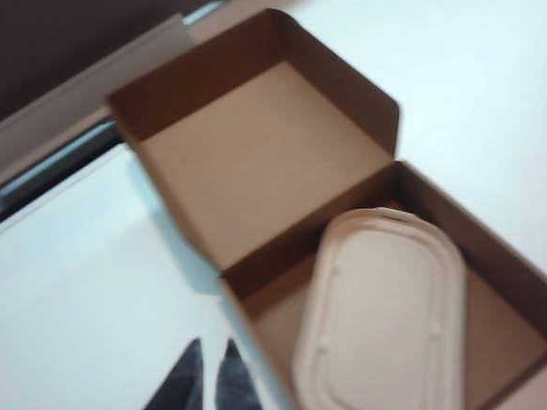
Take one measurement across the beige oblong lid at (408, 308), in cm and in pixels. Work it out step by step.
Actual size ≈ 13.2 cm
Edge pixels: (305, 308), (466, 308)
Size in pixels = 466 − 305 = 161 px
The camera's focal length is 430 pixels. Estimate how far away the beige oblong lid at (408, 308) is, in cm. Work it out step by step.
Distance from the camera = focal length × actual size / size in pixels = 430 × 13.2 / 161 = 35.3 cm
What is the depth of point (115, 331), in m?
0.416
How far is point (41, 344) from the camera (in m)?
0.423
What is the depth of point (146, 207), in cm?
49.7
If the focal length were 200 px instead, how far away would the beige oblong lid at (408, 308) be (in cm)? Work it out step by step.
Distance from the camera = focal length × actual size / size in pixels = 200 × 13.2 / 161 = 16.4 cm
